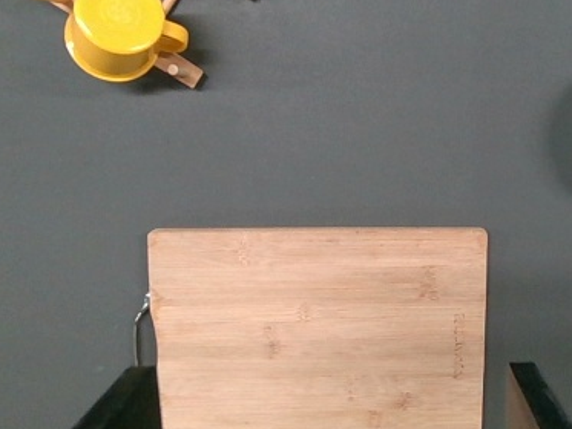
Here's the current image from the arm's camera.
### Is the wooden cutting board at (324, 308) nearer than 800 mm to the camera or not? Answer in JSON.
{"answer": true}

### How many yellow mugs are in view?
There is one yellow mug.

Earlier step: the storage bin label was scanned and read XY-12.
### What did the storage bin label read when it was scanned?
The storage bin label read XY-12.

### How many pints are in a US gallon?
Eight pints

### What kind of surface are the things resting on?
A plain dark grey surface

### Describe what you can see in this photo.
A light wooden cutting board with a metal loop at its left side lies on a plain grey surface. A yellow mug sits on a wooden piece at the top left. Dark gripper parts show at the bottom corners.

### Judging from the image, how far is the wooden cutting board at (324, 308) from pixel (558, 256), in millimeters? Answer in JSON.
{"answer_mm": 244}

